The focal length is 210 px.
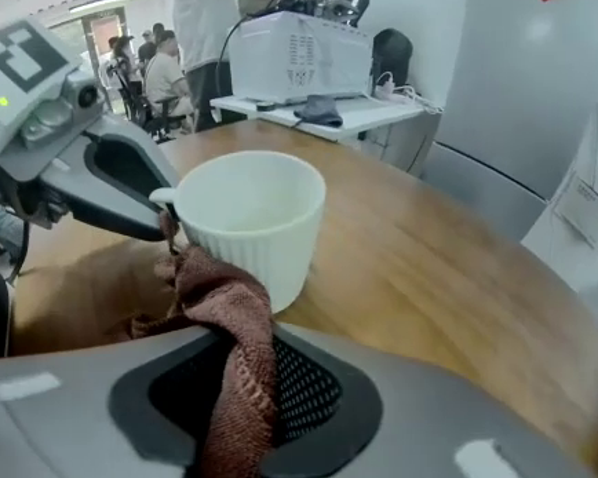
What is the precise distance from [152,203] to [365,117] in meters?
0.592

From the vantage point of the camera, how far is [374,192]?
0.305 m

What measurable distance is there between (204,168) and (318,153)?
0.995 ft

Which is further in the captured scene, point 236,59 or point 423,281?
point 236,59

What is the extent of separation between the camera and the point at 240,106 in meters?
0.582

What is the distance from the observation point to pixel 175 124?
199.2 cm

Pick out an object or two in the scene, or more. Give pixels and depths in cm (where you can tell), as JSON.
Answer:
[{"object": "dark red cloth", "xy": [236, 368]}, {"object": "white printer", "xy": [302, 58], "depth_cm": 46.9}, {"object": "mug", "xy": [248, 219]}]

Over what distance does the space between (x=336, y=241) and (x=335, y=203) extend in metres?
0.070

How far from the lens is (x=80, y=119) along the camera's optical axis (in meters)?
0.081

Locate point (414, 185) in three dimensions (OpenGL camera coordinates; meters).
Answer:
(0.194, 0.085, -0.332)

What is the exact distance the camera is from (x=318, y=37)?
1.477 feet

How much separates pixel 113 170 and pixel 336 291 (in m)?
0.223

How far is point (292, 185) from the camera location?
0.138m

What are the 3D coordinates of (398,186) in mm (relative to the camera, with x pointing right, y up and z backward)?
(162, 80, -324)

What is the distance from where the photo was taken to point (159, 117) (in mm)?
1789

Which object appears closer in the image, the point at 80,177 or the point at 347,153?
the point at 80,177

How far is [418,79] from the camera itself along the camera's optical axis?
3.273ft
